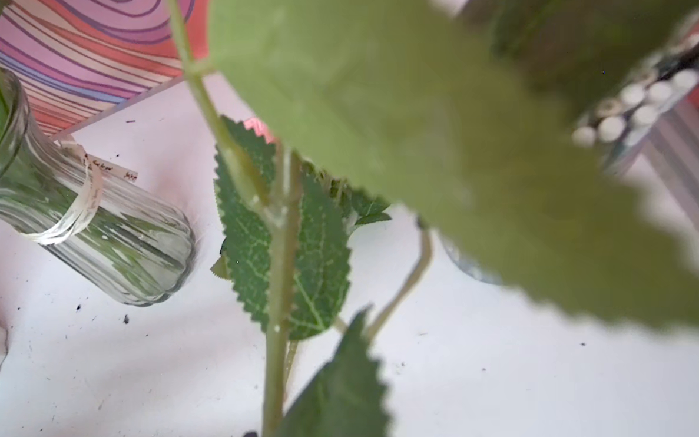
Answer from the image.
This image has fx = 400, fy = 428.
Checking: how far is the surface at [177, 333] from my camera right now? About 35.8 cm.
How much distance separates the camera from the surface at [591, 400]? I'd say 29.6 cm.
what depth is the surface at [18, 364] at I'd say 37.2 cm.
how far is the surface at [591, 400] from the surface at [18, 364] in real life Roughly 52.6 cm in a straight line.
I want to know how far the surface at [694, 363] is from the camera. It's 29.7 cm away.
How far does the camera sit from the surface at [227, 383]? Roughly 33.3 cm.
Which one's further back, the surface at [116, 91] or the surface at [421, 356]? The surface at [116, 91], by depth.
